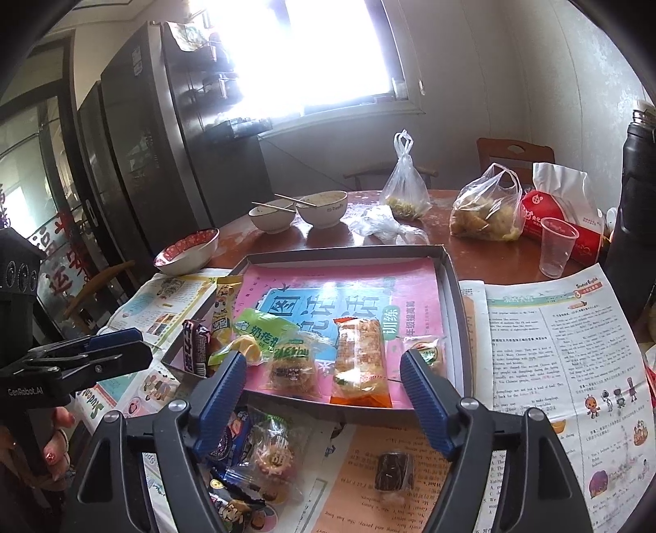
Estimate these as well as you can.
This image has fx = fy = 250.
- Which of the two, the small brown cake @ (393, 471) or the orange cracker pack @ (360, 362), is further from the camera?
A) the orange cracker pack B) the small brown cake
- A
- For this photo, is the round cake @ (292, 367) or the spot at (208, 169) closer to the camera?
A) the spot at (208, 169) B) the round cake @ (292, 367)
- B
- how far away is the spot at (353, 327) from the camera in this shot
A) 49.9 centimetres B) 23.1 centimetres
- B
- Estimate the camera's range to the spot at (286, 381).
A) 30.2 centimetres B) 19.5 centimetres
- B
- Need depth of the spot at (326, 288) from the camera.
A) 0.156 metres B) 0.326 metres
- B
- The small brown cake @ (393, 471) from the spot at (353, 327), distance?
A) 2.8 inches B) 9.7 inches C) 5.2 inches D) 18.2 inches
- C
